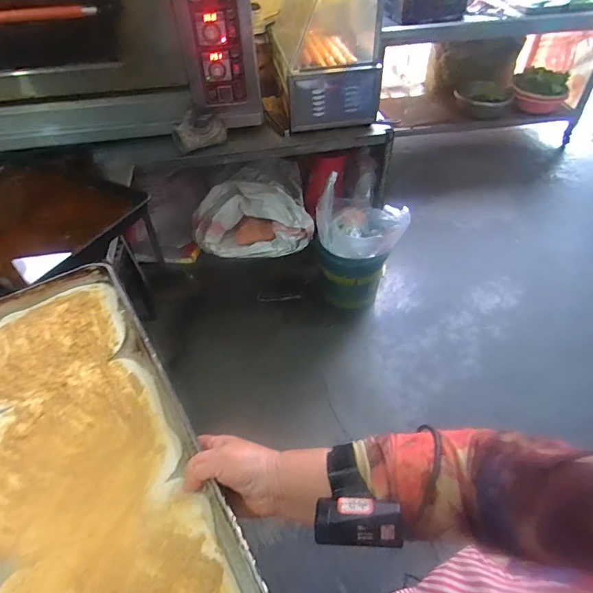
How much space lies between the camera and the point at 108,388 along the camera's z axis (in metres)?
0.482

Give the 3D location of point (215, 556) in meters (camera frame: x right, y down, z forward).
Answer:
(-0.071, 0.227, 0.347)

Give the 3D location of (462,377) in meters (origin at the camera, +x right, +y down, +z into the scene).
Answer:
(0.718, 0.352, 1.719)

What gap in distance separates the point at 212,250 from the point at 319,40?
3.301ft

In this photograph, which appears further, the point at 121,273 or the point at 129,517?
the point at 121,273

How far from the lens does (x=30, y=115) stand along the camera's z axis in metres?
1.453

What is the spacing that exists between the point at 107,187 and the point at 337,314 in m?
1.050

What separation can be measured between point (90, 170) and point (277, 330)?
948 mm

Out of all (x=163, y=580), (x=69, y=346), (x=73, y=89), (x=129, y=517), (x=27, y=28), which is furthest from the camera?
(x=73, y=89)

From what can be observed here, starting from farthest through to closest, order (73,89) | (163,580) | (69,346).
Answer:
(73,89) > (69,346) > (163,580)

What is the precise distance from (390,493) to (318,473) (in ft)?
0.216

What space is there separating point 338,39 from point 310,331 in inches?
47.80

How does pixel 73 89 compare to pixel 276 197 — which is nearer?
pixel 73 89

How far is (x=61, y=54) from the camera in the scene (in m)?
1.336

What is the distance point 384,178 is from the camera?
1.661 meters

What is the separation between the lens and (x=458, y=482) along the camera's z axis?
328 mm

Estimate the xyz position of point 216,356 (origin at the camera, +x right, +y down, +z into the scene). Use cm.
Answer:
(-36.8, 27.6, 182.4)

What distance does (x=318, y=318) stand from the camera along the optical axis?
70.58 inches

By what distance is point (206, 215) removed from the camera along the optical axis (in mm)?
1801

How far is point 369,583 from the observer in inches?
45.50

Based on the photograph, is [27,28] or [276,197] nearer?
[27,28]

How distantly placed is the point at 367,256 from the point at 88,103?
1.197m

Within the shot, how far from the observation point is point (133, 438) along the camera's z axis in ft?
1.424
